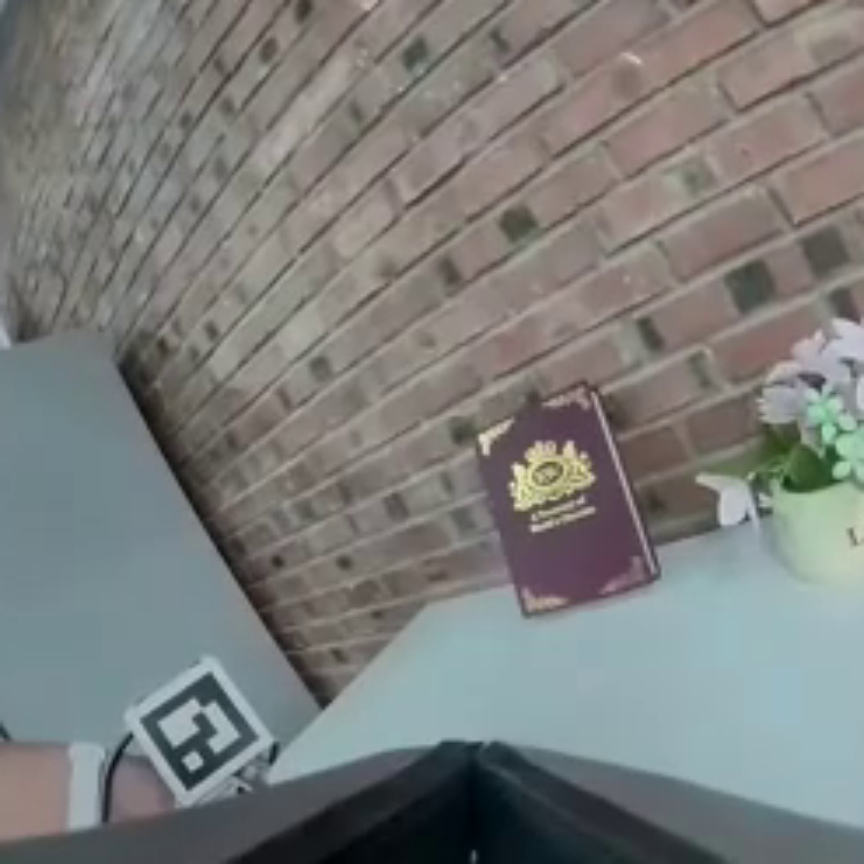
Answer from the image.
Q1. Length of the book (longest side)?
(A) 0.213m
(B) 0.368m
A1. A

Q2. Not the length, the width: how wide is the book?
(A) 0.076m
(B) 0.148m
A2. B

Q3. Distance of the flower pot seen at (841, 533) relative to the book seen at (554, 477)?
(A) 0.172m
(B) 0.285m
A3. B

